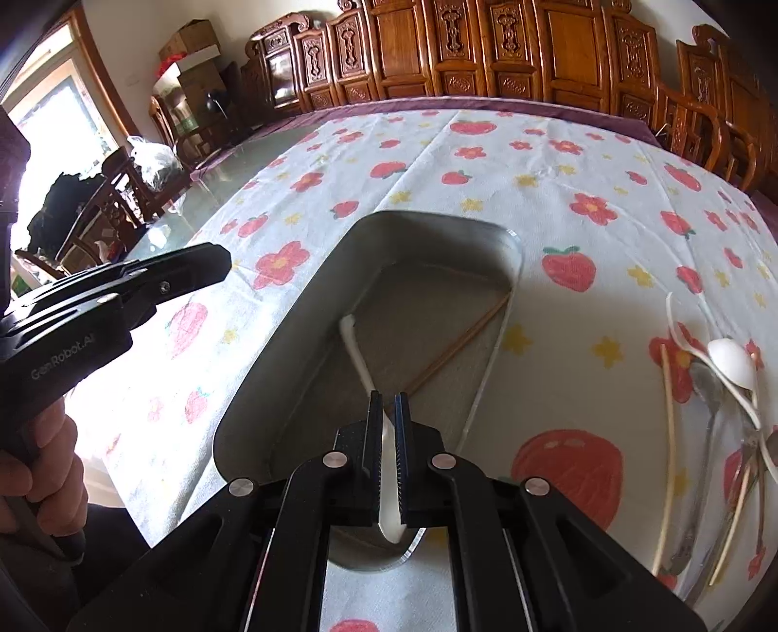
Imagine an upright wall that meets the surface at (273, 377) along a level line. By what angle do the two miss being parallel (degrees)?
approx. 5°
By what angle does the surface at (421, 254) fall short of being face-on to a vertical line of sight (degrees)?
approx. 87°
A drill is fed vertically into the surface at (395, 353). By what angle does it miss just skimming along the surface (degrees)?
approx. 89°
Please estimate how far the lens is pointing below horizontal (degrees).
approx. 52°
